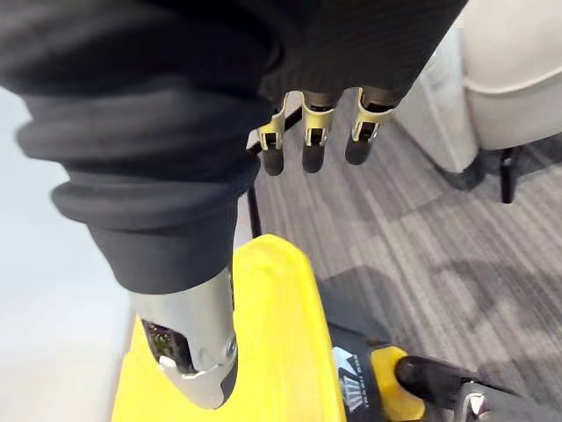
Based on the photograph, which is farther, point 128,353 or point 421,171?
point 421,171

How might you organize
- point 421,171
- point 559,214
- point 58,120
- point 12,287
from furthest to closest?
point 421,171
point 559,214
point 12,287
point 58,120

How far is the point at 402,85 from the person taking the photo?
88 millimetres

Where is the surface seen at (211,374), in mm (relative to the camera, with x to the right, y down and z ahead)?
(-17, 43, 74)

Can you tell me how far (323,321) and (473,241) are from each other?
1.604ft

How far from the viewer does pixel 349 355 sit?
0.37 metres

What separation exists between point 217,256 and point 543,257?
64.8 cm

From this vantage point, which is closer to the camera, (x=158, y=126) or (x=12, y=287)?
(x=158, y=126)

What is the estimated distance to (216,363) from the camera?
7.4 cm

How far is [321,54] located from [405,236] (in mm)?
659

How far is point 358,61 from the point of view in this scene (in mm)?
67

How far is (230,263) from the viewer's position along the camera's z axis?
6.9 centimetres

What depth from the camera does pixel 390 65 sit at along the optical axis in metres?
0.07

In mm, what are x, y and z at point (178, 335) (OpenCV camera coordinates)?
(-23, 28, 65)

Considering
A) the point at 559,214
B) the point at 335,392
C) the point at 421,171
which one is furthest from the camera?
the point at 421,171

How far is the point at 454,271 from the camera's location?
1.795 ft

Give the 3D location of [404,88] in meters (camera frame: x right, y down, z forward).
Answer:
(0.045, -0.045, 0.091)

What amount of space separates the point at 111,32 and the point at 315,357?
23.3 cm

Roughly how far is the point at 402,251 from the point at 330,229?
217 mm

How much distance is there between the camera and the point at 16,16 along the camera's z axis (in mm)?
35

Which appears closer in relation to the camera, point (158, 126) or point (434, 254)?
point (158, 126)

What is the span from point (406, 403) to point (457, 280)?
25.4 cm

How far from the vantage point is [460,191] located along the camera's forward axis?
60.6 cm
